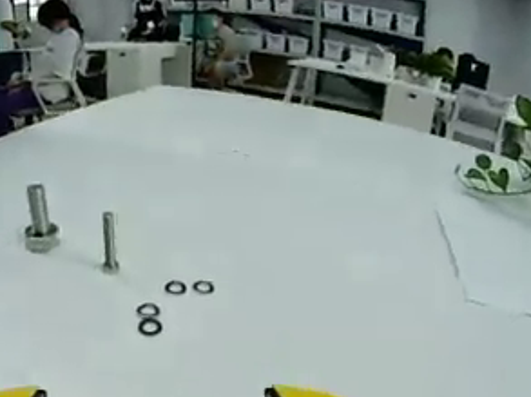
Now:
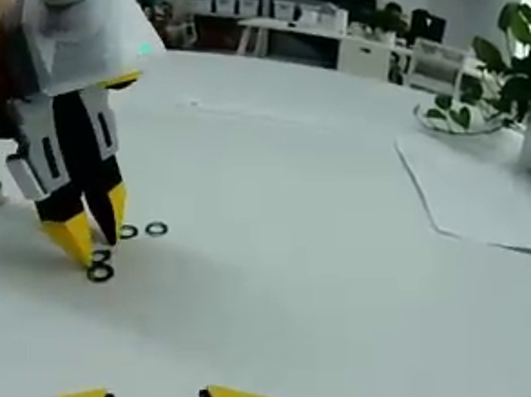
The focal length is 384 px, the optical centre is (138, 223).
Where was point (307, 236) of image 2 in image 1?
[341, 299]
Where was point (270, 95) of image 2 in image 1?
[317, 147]
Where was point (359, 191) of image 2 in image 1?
[395, 254]
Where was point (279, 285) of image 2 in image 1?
[311, 346]
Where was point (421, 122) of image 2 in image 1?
[461, 181]
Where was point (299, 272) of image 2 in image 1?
[331, 335]
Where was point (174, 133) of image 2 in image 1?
[224, 184]
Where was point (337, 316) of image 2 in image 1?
[361, 379]
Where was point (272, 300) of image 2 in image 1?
[303, 360]
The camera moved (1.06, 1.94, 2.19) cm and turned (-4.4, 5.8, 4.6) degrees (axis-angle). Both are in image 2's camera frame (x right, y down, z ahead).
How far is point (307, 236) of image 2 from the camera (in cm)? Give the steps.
In image 1: (341, 299)
Lens distortion: too large to triangulate
Depth by eye ≈ 30.6 cm
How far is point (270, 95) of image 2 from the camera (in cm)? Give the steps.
In image 1: (317, 147)
Lens distortion: too large to triangulate
Depth by eye ≈ 68.0 cm
